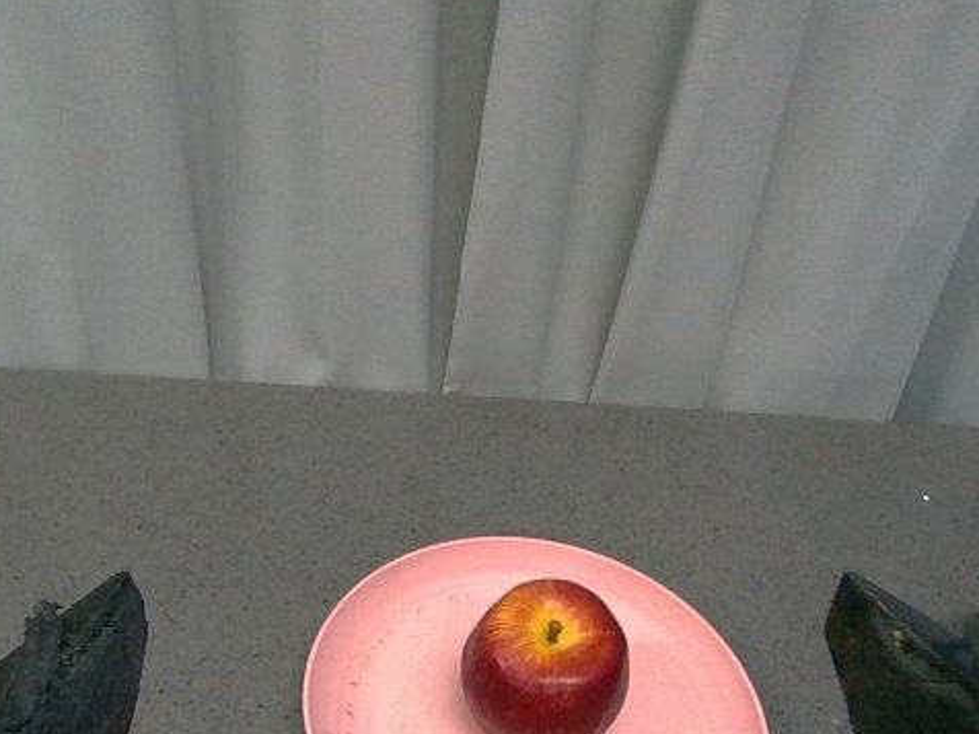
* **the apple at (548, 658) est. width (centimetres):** 8.2
